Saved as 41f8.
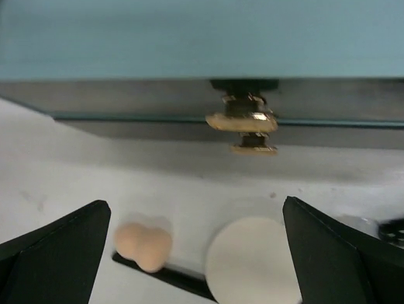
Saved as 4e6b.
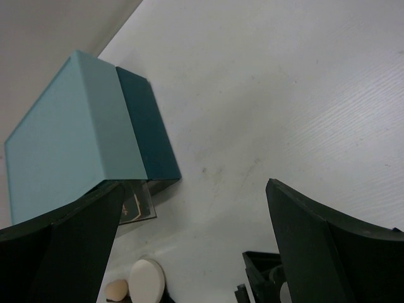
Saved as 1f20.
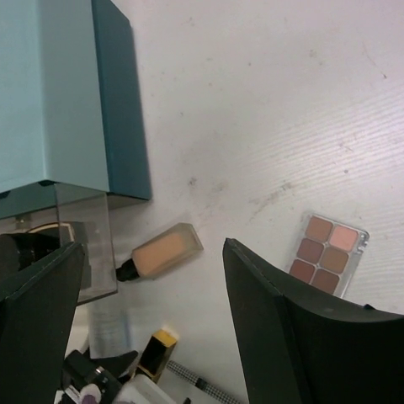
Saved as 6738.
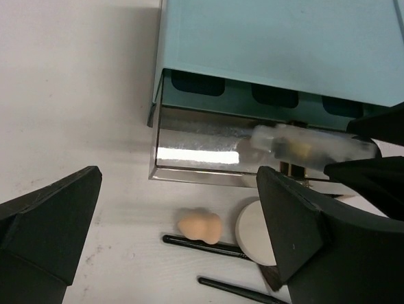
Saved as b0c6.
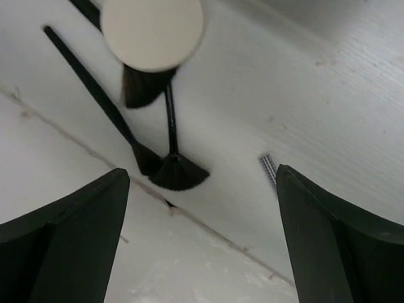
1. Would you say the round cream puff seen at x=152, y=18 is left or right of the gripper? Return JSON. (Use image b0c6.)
{"answer": "left"}
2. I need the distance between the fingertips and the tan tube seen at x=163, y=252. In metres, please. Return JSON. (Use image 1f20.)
{"answer_m": 0.191}
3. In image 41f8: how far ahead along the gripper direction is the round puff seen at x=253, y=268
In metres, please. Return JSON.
{"answer_m": 0.020}
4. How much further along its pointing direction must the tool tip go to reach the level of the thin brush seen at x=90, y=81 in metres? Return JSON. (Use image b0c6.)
{"answer_m": 0.149}
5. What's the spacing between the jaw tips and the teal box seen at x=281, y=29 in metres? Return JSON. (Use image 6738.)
{"answer_m": 0.235}
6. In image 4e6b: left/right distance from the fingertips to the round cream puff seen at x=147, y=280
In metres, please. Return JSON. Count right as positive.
{"right_m": -0.099}
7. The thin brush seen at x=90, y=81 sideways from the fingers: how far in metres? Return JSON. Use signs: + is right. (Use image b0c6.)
{"right_m": -0.109}
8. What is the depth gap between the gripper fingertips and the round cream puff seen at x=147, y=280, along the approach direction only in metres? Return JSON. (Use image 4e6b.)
{"answer_m": 0.035}
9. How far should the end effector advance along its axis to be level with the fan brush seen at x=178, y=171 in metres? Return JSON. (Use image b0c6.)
{"answer_m": 0.080}
